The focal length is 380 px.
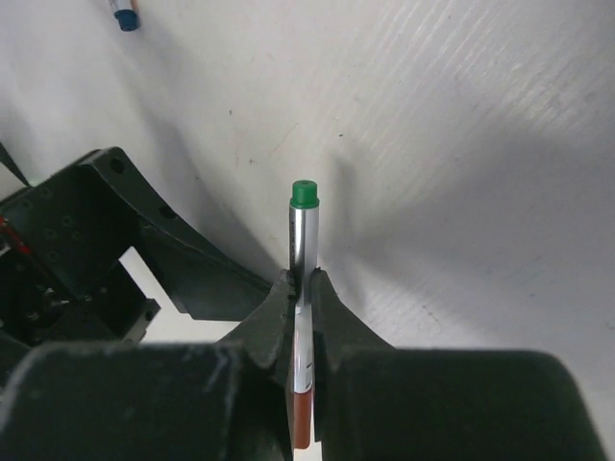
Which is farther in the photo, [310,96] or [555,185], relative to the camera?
[310,96]

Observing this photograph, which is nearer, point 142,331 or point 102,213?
point 102,213

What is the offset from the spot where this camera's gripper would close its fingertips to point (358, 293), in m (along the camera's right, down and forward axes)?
(0.023, 0.009, 0.016)

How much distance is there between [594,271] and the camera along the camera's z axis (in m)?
0.108

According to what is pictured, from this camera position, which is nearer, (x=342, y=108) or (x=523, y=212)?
(x=523, y=212)

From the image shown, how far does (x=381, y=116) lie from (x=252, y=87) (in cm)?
6.5

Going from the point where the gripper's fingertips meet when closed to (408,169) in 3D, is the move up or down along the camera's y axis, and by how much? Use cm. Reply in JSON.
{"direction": "up", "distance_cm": 4.0}

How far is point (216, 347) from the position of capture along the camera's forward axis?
35 millimetres

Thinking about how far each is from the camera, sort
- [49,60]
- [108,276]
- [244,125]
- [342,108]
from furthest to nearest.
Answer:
[49,60], [108,276], [244,125], [342,108]

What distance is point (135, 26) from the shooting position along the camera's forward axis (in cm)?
19.7

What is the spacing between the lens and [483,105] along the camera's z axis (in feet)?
0.366

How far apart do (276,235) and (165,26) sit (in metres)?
0.120

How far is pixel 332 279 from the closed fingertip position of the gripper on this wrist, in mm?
26

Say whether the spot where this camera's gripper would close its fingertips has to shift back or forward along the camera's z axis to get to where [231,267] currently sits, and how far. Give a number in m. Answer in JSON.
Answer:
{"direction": "forward", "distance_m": 0.035}

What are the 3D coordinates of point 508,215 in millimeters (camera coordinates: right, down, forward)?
(63, -6, 117)

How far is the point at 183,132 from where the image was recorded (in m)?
0.205

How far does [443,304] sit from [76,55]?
0.914 feet

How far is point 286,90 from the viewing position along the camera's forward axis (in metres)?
0.154

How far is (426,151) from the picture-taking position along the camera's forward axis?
0.416 ft

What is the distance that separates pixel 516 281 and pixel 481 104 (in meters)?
0.058

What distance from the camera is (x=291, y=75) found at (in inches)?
5.92

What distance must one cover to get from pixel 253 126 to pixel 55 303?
121mm

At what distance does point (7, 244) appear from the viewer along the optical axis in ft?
0.498

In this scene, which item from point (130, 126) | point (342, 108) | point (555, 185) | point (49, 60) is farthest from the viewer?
point (49, 60)

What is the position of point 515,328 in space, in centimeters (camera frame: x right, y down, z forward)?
(7.1, 3.3, 12.7)

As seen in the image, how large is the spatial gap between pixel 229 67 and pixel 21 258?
0.402ft

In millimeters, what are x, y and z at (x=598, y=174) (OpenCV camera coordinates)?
(78, -16, 100)
